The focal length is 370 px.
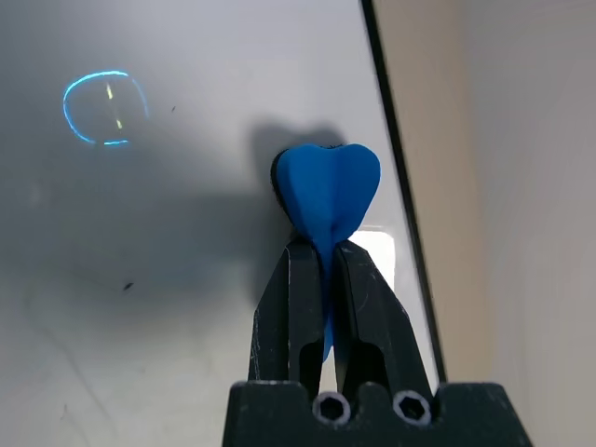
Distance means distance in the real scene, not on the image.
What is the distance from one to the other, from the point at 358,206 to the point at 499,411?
6.9 centimetres

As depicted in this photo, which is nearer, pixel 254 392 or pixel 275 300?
pixel 254 392

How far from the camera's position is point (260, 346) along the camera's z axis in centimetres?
7.9

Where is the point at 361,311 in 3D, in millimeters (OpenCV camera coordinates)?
(16, 20, 85)

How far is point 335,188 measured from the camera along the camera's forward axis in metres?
0.117

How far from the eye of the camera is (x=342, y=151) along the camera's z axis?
0.119m

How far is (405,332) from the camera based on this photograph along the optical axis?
8.1cm

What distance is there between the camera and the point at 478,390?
0.213ft

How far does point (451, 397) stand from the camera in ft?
0.206

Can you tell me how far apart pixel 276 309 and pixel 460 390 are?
42 mm

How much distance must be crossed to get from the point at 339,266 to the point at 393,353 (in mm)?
32

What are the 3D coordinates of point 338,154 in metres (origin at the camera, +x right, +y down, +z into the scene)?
(0.015, -0.022, 0.118)

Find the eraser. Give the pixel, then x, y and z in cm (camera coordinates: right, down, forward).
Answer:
(326,186), at (1.1, -1.2, 11.6)

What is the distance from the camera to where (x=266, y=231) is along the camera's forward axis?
15.1cm

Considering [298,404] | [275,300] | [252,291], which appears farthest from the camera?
[252,291]

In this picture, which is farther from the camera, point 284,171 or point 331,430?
point 284,171

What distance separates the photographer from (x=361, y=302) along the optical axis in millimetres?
87

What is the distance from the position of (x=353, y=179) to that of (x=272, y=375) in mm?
68
